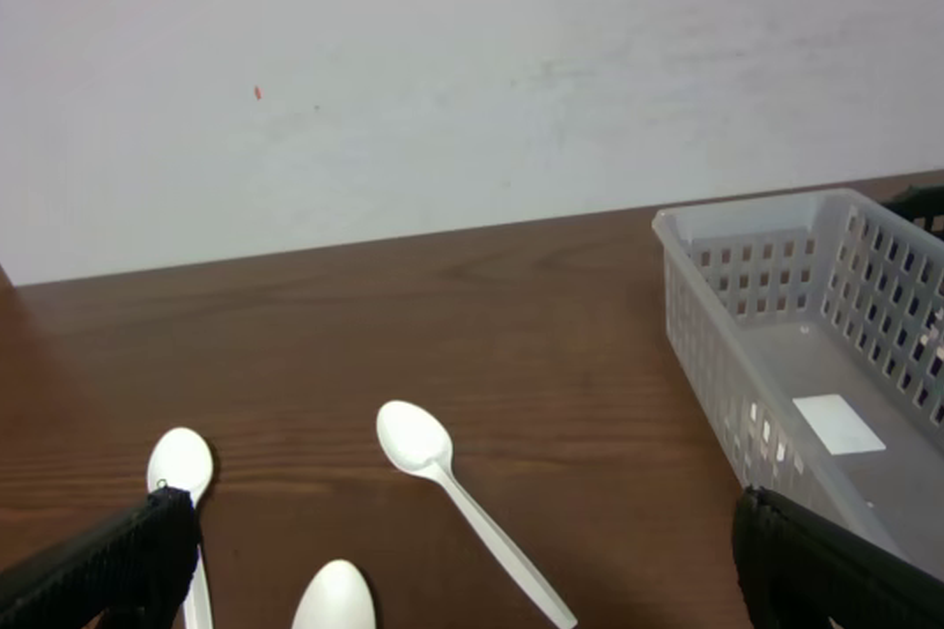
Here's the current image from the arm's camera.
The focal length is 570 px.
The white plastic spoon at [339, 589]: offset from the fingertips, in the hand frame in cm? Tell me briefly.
Estimate: 5.4 centimeters to the left, 15.5 centimeters down and 10.9 centimeters forward.
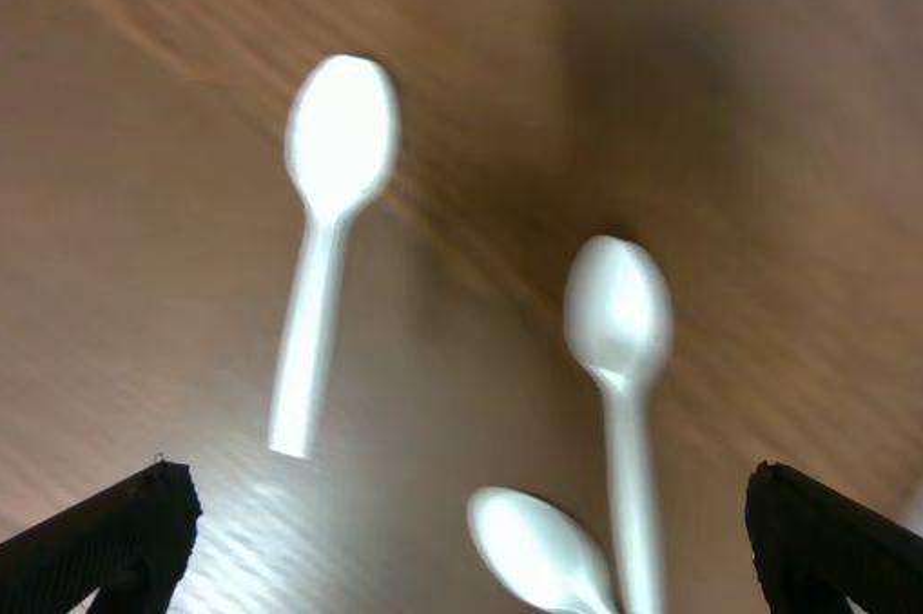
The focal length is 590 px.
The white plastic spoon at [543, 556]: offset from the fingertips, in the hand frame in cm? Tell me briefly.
Estimate: 3.5 centimeters to the right, 14.4 centimeters down and 10.6 centimeters forward.
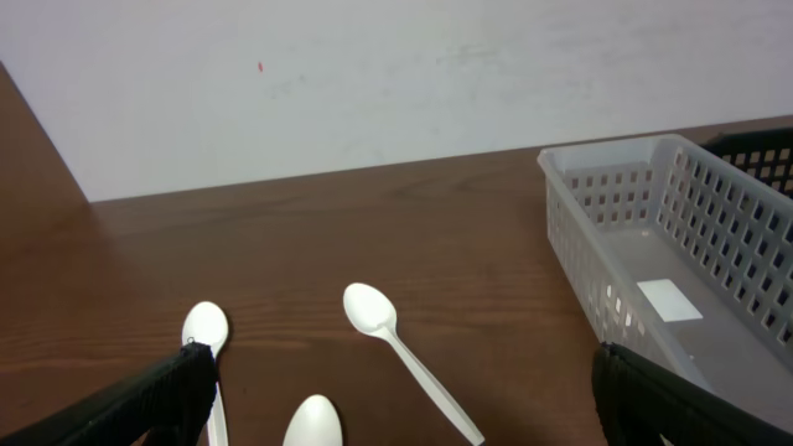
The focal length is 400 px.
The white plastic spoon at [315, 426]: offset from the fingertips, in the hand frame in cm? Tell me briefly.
Estimate: 5.2 centimeters to the left, 15.6 centimeters down and 10.1 centimeters forward.
